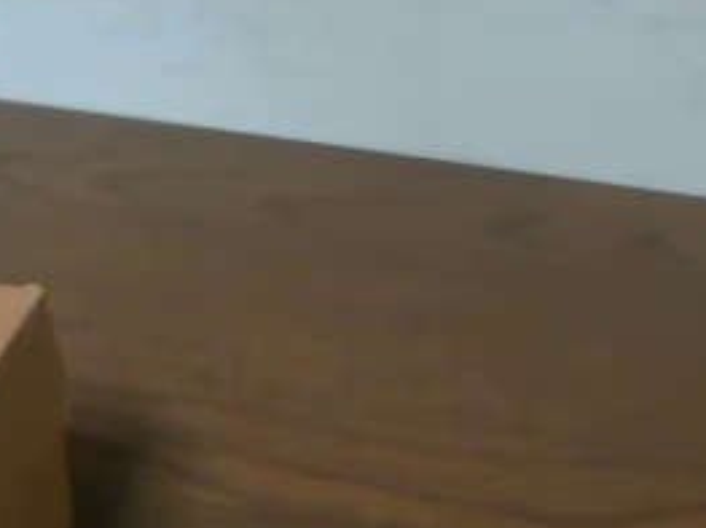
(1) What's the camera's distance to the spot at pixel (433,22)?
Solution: 570 millimeters
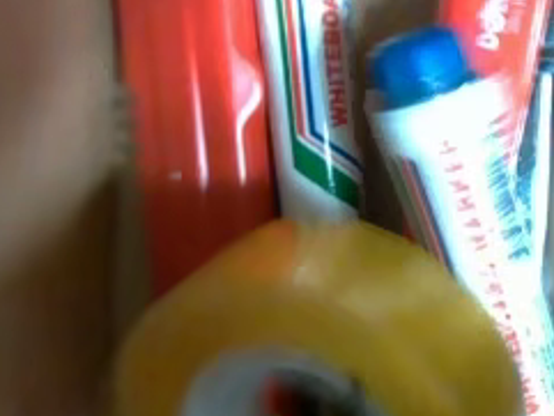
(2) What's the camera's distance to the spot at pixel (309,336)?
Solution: 93 millimeters
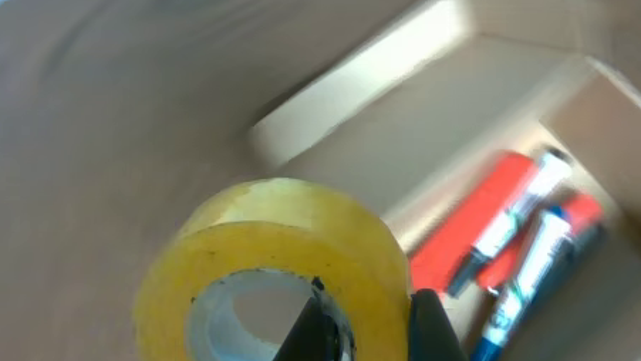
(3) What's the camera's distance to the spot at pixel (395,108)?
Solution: 341 millimeters
